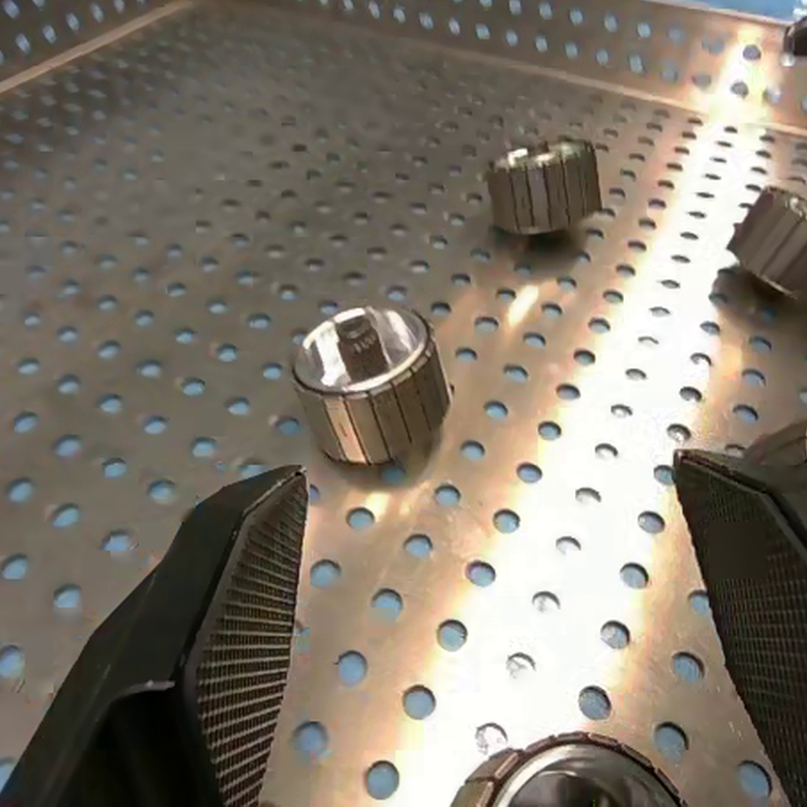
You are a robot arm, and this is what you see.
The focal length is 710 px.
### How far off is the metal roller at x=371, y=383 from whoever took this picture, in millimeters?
approximately 193mm

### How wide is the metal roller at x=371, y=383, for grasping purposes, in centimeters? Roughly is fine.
approximately 4cm

